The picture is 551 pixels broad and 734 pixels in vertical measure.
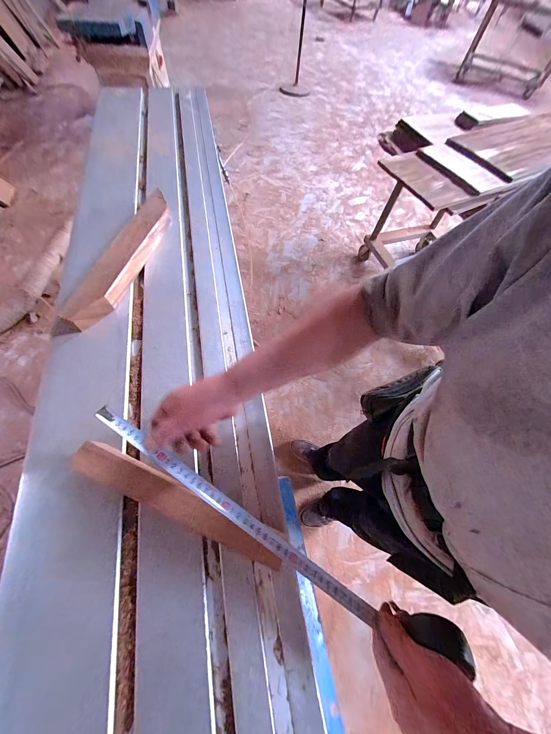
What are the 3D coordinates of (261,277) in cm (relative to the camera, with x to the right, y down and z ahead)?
(-9.9, -62.6, 168.3)

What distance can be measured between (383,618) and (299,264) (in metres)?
1.826

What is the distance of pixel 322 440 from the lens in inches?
48.49

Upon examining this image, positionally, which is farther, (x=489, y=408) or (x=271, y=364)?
(x=271, y=364)

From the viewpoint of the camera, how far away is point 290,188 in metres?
2.098

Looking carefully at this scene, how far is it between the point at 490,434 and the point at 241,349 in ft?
1.232

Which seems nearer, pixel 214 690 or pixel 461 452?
pixel 461 452

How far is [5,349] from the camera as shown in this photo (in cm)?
131.9

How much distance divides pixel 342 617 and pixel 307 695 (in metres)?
0.941

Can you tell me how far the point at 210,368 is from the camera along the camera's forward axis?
44.9 cm

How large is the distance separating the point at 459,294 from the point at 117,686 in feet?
1.869

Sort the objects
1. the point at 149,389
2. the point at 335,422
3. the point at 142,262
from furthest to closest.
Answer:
the point at 335,422 → the point at 142,262 → the point at 149,389

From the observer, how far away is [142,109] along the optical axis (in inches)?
32.28

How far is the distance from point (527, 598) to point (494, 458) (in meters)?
0.100

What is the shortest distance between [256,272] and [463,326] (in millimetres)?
1627

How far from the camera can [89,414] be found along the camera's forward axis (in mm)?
407

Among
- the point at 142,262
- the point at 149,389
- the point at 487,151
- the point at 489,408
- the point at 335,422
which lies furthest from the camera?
the point at 335,422

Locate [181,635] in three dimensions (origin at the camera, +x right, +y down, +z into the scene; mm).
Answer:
(-118, 337, 302)

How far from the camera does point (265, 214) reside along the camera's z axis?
197.6 centimetres

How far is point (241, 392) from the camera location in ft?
1.009

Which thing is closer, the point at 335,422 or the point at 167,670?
the point at 167,670

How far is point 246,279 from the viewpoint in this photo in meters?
1.630

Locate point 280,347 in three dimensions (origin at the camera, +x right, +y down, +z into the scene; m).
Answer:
(0.006, -0.025, 0.310)
